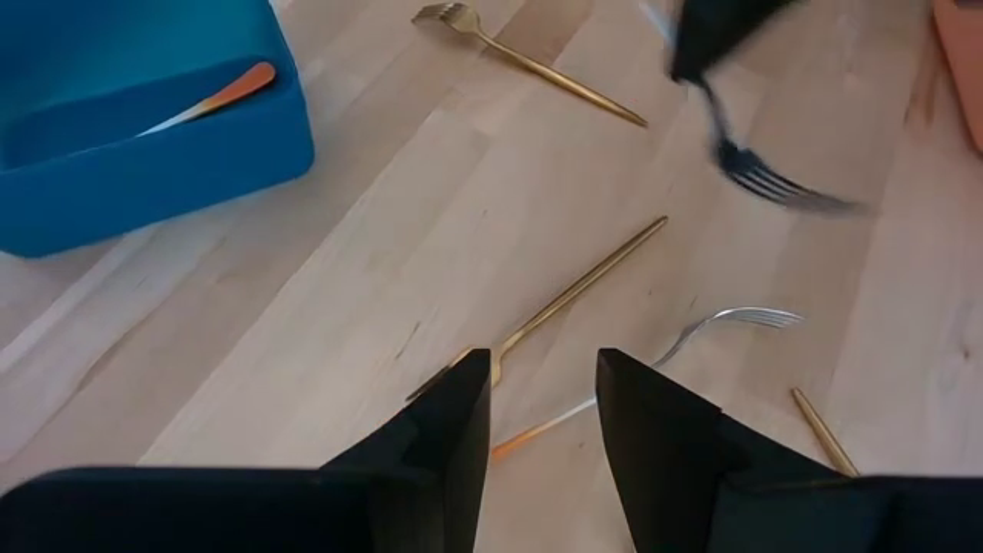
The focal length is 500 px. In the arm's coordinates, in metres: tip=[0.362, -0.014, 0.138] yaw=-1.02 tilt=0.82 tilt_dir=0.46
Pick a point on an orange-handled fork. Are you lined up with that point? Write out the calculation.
Orange-handled fork: at (676, 346)
Spot straight below the gripper: (490, 456)
Error right in the picture: about 0.100 m
Error up in the picture: about 0.057 m
Picture right, in the arm's axes = (cos(yaw), sin(yaw)) = (cos(-1.02), sin(-1.02)) = (0.523, -0.852)
Picture up, in the arm's axes = (-sin(yaw), cos(yaw)) = (0.852, 0.523)
Move = error right * picture right + error up * picture up = 0.100 * (0.523, -0.852) + 0.057 * (0.852, 0.523) = (0.101, -0.055) m
Goal = tip + move = (0.362, -0.014) + (0.101, -0.055) = (0.463, -0.069) m
Length of the move = sqrt(0.101^2 + (-0.055)^2) = 0.115 m
Lined up (within 0.02 m)? 0.115 >= 0.02, so no
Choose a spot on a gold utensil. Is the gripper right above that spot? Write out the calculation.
Gold utensil: at (576, 292)
Spot straight below the gripper: (490, 456)
Error right in the picture: about 0.047 m
Error up in the picture: about 0.086 m
Picture right, in the arm's axes = (cos(yaw), sin(yaw)) = (cos(-1.02), sin(-1.02)) = (0.523, -0.852)
Picture up, in the arm's axes = (-sin(yaw), cos(yaw)) = (0.852, 0.523)
Move = error right * picture right + error up * picture up = 0.047 * (0.523, -0.852) + 0.086 * (0.852, 0.523) = (0.098, 0.005) m
Goal = tip + move = (0.362, -0.014) + (0.098, 0.005) = (0.460, -0.009) m
Length of the move = sqrt(0.098^2 + 0.005^2) = 0.098 m
Lined up (within 0.02 m)? 0.098 >= 0.02, so no
